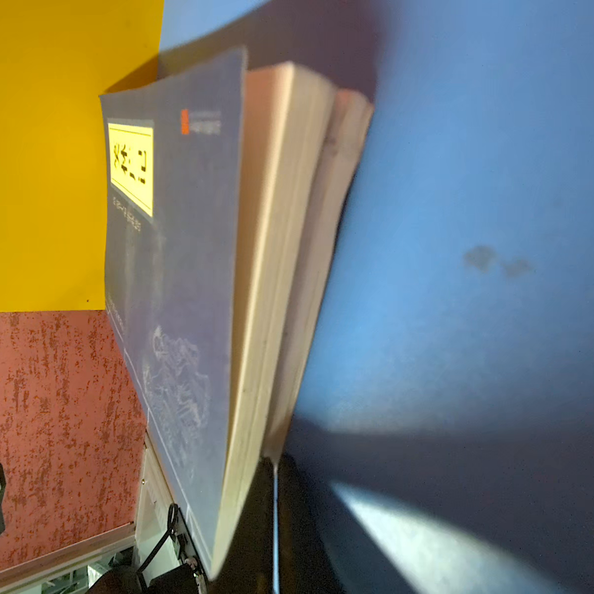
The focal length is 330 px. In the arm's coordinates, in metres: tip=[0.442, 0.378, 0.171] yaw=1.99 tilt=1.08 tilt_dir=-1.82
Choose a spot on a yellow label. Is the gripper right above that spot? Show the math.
Yellow label: pixel (129, 139)
Where the gripper would land: (266, 479)
Error right in the image ≈ -0.070 m
Error up in the image ≈ 0.119 m
Image right, in the arm's axes = (cos(yaw), sin(yaw)) = (cos(1.99), sin(1.99)) = (-0.407, 0.913)
Image up, in the arm's axes = (-sin(yaw), cos(yaw)) = (-0.913, -0.407)
Move = error right * image right + error up * image up = -0.070 * (-0.407, 0.913) + 0.119 * (-0.913, -0.407) = (-0.080, -0.112) m
Goal = tip + move = (0.442, 0.378) + (-0.080, -0.112) = (0.362, 0.266) m
Length of the move = sqrt((-0.080)^2 + (-0.112)^2) = 0.138 m
Lined up (within 0.02 m)? 0.138 >= 0.02, so no
